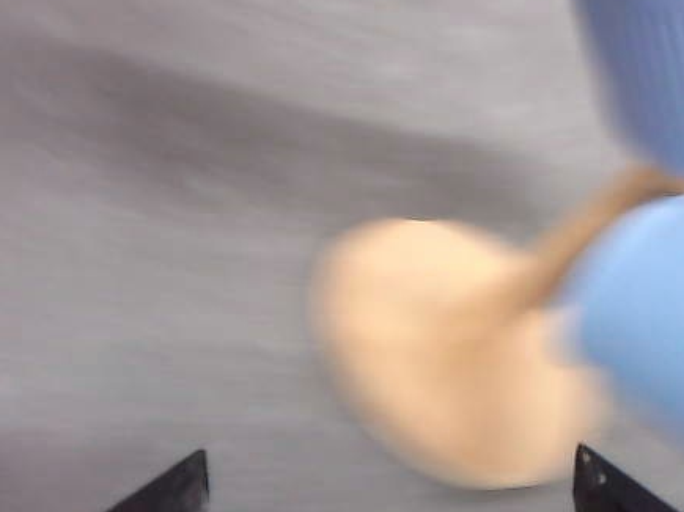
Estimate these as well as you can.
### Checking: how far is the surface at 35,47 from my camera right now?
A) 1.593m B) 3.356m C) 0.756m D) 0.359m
D

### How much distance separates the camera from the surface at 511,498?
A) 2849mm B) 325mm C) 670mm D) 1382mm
B

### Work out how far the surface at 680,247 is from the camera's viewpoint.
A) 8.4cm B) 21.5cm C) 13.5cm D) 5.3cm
B

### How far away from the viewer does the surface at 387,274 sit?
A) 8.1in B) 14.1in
B

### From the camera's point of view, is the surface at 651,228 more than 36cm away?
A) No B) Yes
A

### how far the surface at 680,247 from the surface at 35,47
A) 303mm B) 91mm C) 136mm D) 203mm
A

